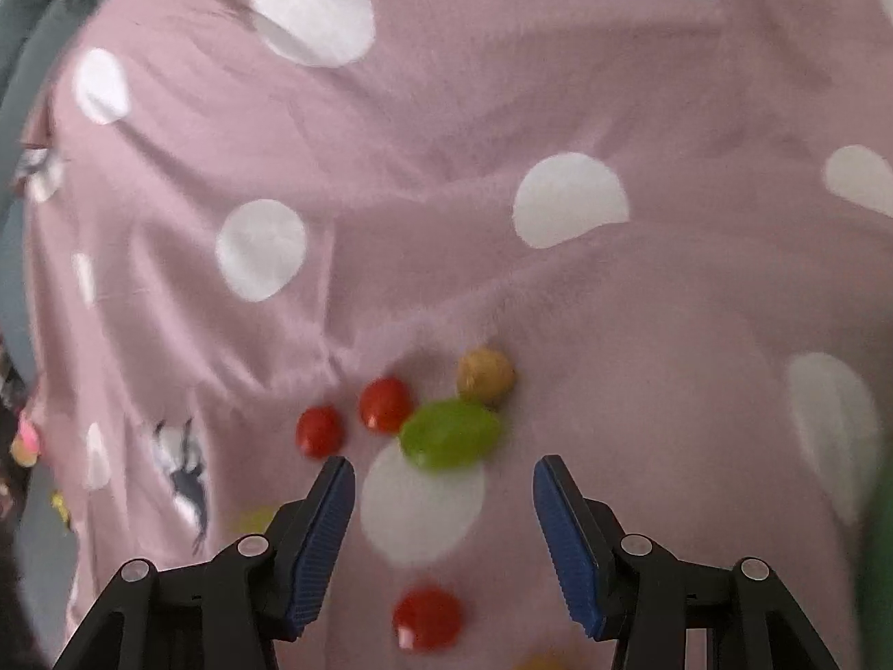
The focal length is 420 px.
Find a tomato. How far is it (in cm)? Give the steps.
Pixel: (385, 407)
Edge pixels: (368, 427), (402, 382)
Span in pixels = √((402 - 368)² + (427 - 382)²) = 56 px
Actual span ≈ 2.9 cm
Distance = focal length × actual span / span in pixels = 420 × 2.9 / 56 = 21.8 cm
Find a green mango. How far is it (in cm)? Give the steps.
Pixel: (449, 435)
Edge pixels: (399, 441), (502, 427)
Span in pixels = √((502 - 399)² + (441 - 427)²) = 104 px
Actual span ≈ 4.5 cm
Distance = focal length × actual span / span in pixels = 420 × 4.5 / 104 = 18.2 cm
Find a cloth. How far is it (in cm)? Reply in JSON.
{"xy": [674, 147], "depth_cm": 19.5}
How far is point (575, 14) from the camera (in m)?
0.15
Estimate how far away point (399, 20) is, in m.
0.16
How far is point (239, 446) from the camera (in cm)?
23.4
